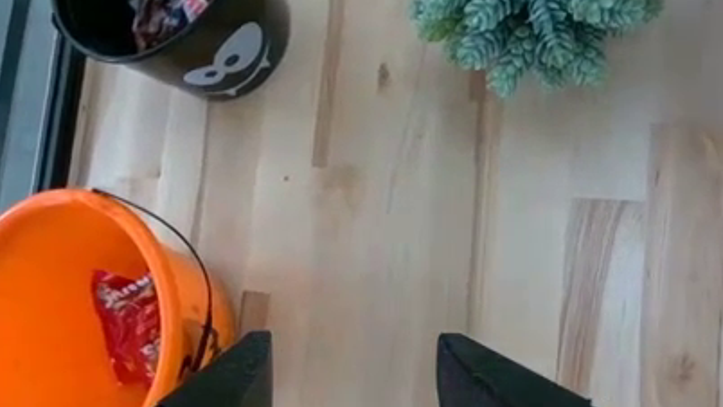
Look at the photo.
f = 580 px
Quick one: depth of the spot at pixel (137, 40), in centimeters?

about 41.8 centimeters

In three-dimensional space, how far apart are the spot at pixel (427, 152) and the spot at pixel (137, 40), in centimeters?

about 22.3 centimeters

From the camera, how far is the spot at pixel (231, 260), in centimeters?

about 43.5 centimeters

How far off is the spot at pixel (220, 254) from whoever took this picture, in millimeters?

about 438 millimeters

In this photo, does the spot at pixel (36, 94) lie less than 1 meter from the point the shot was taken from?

no

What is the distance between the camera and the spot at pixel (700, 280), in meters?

about 0.353 meters

